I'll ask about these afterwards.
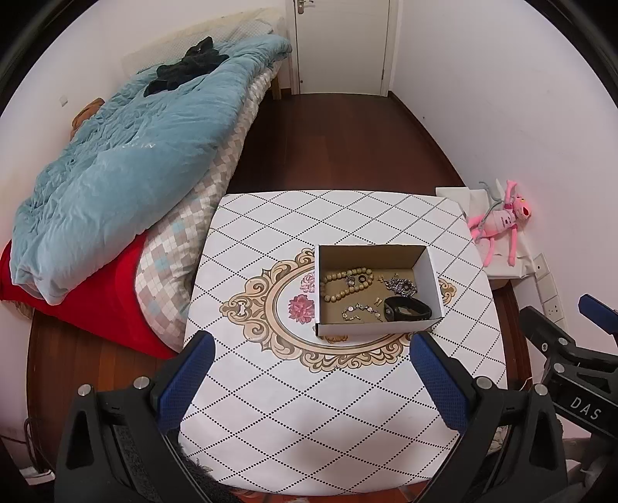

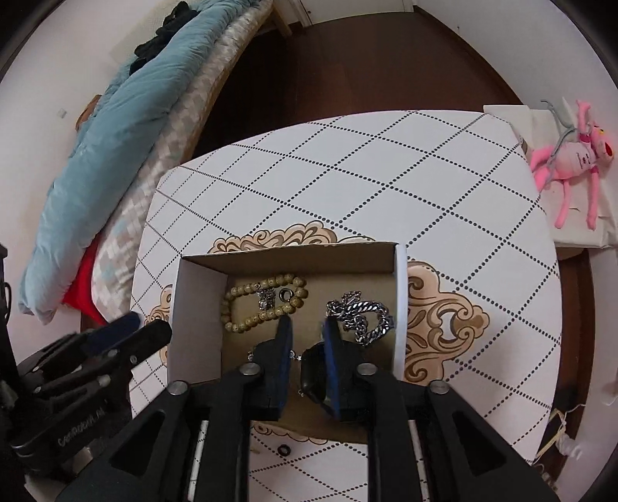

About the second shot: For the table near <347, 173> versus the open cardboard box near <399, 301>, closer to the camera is the open cardboard box.
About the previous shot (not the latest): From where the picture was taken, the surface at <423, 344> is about 4 inches away.
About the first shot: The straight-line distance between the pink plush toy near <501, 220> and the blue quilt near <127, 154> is 46 inches.
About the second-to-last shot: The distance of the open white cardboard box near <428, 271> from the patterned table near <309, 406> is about 11 inches.
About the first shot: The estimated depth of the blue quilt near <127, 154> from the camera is 14 inches.
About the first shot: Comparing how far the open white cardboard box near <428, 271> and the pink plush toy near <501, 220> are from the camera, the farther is the pink plush toy.
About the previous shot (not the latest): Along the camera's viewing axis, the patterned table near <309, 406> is 12 inches out.
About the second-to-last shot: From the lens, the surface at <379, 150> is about 52 inches away.
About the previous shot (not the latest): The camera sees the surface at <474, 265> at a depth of 16 inches.
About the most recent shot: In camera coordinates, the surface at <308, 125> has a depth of 11 inches.
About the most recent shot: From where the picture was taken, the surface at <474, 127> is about 7 inches away.
